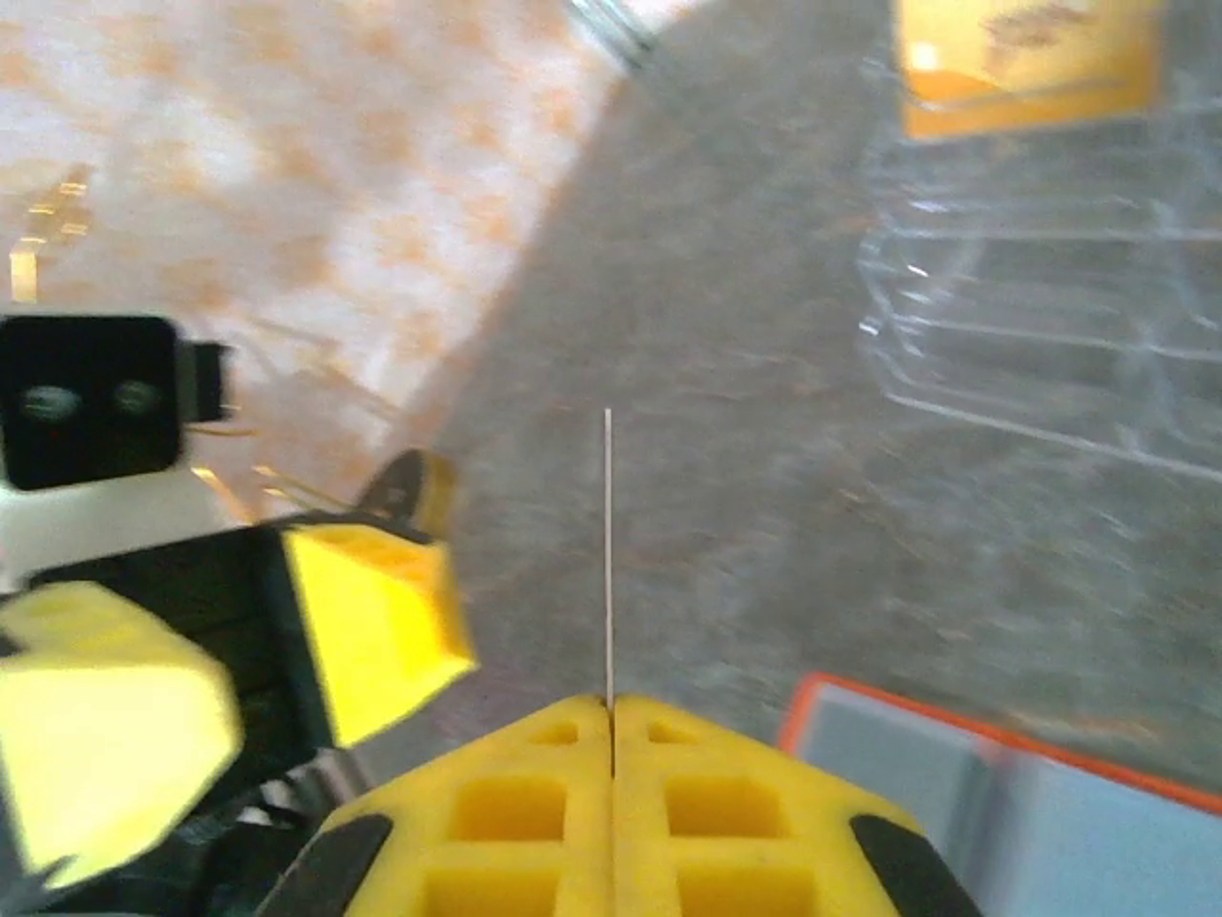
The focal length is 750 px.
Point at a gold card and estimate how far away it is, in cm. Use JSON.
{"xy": [1032, 58], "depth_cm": 23.2}
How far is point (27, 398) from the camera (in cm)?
16.8
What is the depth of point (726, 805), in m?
0.072
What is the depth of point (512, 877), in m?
0.058
